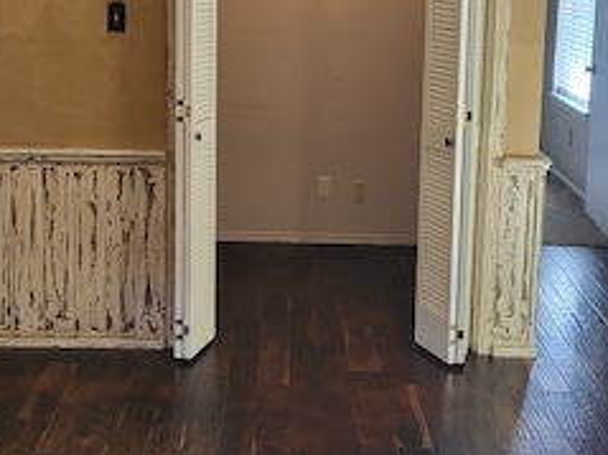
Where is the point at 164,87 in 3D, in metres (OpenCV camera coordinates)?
(-0.53, -0.53, 4.45)

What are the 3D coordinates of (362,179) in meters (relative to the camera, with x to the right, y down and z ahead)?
(0.31, -0.26, 6.36)

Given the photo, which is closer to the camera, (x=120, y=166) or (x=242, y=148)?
(x=120, y=166)

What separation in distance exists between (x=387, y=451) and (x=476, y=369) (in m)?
0.85

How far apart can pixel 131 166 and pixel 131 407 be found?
955 mm

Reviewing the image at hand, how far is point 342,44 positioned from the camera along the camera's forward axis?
20.3 feet

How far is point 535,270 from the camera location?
15.1 feet

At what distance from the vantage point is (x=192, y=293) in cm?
450

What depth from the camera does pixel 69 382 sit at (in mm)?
4306

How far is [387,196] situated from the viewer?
20.9 feet

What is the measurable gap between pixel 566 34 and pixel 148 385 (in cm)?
501

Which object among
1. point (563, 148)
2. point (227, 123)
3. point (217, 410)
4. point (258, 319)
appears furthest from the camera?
point (563, 148)

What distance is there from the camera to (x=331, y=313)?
518 cm

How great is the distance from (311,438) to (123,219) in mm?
1232

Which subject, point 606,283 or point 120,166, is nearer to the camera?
point 120,166

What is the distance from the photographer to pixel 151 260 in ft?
15.1

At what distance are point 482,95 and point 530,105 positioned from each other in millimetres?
202

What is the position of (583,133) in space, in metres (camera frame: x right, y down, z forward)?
(1.80, -0.61, 7.72)

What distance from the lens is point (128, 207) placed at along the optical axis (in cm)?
456

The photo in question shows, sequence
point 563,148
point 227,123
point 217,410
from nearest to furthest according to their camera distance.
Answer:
point 217,410 → point 227,123 → point 563,148

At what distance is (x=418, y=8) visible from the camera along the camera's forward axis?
20.2ft

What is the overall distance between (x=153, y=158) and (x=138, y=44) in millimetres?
434

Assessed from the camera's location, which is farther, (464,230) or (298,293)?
(298,293)
